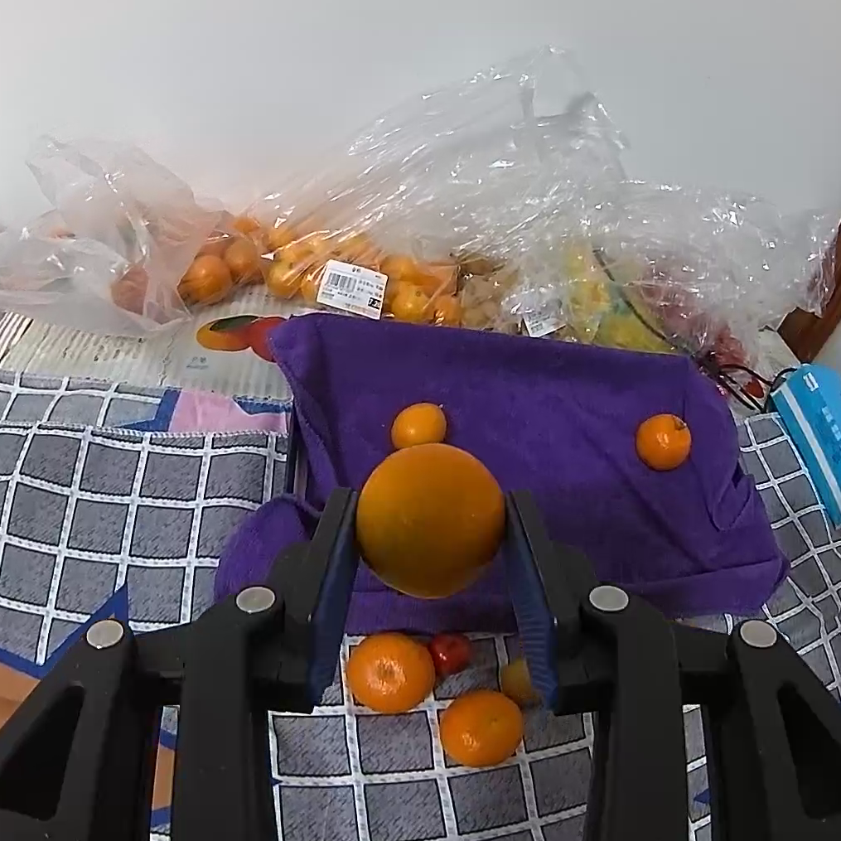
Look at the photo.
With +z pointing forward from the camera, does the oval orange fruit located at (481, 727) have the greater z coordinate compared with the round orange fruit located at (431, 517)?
Yes.

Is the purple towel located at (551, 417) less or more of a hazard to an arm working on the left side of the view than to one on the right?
Less.

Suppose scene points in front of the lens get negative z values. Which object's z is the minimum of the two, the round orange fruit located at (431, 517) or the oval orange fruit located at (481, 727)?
The oval orange fruit.

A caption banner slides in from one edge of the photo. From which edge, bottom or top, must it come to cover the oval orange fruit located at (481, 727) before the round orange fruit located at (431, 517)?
Bottom.

